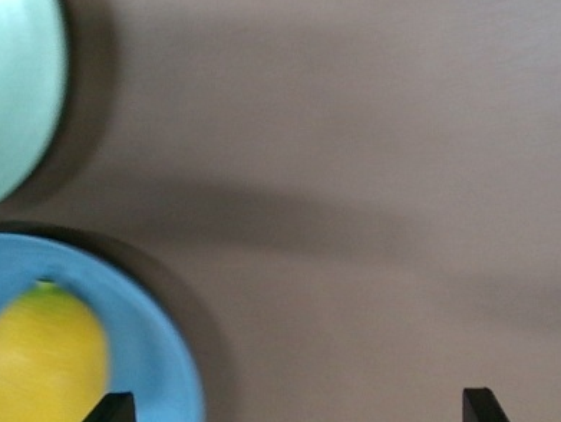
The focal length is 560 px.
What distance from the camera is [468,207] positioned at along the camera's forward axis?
285 millimetres

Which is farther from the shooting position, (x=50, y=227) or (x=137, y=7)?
(x=50, y=227)

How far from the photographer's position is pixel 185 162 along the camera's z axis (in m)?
0.309

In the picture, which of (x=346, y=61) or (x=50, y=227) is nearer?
(x=346, y=61)

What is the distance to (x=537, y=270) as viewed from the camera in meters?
0.288

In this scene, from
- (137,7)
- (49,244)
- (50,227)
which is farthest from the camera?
(50,227)

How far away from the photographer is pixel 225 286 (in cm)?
32.7

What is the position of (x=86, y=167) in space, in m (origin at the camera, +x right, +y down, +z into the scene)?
(-0.107, -0.025, 0.321)

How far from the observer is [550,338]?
29.8cm

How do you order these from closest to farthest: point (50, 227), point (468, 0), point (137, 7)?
1. point (468, 0)
2. point (137, 7)
3. point (50, 227)

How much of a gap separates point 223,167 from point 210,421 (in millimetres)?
165

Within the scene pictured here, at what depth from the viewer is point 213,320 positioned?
33.5cm

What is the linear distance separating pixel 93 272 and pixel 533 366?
0.830ft

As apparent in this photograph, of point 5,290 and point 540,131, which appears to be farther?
point 5,290

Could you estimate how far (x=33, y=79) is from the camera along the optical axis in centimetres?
29.6

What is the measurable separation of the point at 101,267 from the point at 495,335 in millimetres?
223

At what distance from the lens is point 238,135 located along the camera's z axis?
11.74 inches

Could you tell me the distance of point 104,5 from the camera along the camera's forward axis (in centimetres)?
29.1

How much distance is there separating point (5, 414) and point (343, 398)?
0.181 meters

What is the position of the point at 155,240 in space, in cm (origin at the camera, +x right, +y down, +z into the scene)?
(-7.0, 1.7, 32.6)

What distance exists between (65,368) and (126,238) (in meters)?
0.075

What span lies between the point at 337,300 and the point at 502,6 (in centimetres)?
17.8

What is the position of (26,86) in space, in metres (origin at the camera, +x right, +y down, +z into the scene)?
(-0.131, -0.065, 0.299)
